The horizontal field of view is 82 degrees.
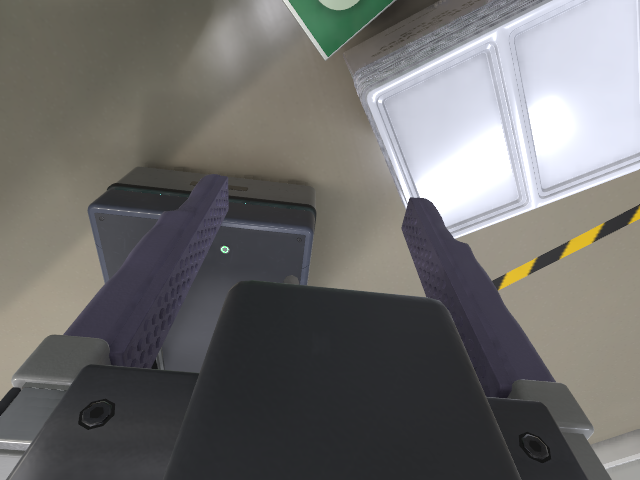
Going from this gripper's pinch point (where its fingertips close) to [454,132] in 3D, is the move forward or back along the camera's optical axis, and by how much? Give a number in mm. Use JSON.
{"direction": "forward", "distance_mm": 245}

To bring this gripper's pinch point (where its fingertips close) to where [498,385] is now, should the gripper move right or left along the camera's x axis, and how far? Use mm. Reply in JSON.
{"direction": "right", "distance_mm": 41}

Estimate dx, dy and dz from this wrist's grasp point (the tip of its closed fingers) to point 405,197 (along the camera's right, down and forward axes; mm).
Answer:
(105, -35, 277)

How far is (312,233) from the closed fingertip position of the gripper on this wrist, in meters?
0.626

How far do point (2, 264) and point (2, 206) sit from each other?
0.225 meters

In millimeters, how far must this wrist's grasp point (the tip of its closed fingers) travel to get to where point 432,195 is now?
320

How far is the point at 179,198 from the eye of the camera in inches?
32.54

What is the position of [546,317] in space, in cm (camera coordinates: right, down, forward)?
(77.9, 26.7, 125.8)

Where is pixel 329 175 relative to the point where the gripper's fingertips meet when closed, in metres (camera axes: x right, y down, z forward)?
(0.027, -0.158, 0.826)

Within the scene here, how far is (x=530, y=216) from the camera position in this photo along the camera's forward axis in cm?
105.5

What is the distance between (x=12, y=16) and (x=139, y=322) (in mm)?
1089

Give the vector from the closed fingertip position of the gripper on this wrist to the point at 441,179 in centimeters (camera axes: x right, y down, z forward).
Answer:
(14.8, -5.6, 27.4)

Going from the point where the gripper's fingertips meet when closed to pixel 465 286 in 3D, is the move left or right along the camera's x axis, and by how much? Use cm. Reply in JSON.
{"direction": "right", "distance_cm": 4.5}

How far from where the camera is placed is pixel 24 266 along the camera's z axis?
116.2cm

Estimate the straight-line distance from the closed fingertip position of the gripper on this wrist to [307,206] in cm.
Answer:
69.7

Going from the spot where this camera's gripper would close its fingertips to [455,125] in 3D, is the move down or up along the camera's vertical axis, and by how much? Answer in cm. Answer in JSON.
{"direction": "up", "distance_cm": 11.1}

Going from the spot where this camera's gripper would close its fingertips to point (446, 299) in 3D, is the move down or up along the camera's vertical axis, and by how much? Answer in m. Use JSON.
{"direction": "down", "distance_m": 0.035}

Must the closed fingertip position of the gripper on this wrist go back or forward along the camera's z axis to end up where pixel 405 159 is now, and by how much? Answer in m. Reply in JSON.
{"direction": "forward", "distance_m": 0.262}

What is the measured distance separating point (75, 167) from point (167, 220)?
1075mm

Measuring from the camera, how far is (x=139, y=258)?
10.3cm
